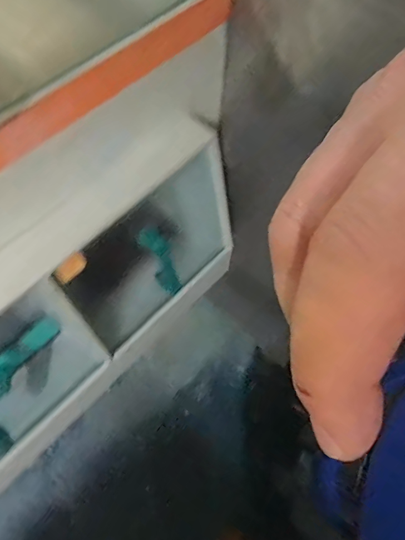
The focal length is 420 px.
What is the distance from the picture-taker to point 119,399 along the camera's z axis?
1.329m

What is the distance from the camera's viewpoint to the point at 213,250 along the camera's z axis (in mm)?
847

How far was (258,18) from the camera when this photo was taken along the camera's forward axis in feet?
1.734

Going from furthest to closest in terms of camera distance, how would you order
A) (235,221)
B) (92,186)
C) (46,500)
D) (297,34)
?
1. (46,500)
2. (235,221)
3. (92,186)
4. (297,34)

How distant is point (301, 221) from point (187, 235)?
75.0cm

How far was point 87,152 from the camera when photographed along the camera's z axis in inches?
23.49

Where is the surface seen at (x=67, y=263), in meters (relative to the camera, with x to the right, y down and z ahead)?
(-0.179, -0.008, 0.561)

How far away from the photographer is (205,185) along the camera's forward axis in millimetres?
759

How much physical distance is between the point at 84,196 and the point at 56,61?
0.226 meters

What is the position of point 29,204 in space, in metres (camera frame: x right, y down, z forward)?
(-0.242, -0.092, 0.592)

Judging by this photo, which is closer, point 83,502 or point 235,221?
point 235,221

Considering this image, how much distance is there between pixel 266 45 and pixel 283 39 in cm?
3.0

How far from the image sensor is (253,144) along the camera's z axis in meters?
0.697

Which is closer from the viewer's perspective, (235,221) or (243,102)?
(243,102)

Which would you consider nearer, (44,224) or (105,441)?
(44,224)

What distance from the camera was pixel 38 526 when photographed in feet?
4.048

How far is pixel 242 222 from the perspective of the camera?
833 millimetres

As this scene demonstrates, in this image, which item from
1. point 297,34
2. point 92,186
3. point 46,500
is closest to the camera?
point 297,34

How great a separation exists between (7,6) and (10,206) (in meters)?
0.354

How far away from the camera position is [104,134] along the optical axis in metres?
0.598

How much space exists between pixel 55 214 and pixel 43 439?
500 millimetres

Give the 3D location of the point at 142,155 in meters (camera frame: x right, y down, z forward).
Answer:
(-0.088, -0.168, 0.619)

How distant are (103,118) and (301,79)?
0.898 feet
